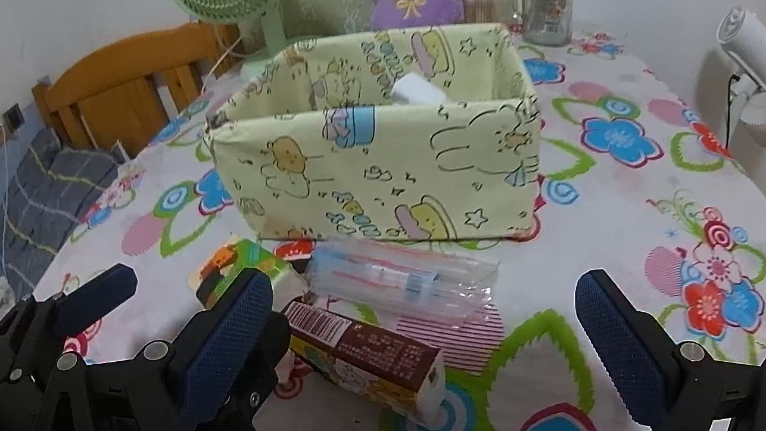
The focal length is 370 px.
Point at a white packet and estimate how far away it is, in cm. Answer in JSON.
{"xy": [417, 90], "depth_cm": 28.5}
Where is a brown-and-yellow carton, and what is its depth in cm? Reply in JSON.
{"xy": [366, 355], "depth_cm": 12.5}
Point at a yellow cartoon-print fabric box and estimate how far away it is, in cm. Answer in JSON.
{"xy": [379, 165], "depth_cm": 19.4}
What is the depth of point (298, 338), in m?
0.134
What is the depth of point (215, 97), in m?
0.513
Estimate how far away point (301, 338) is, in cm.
13.3
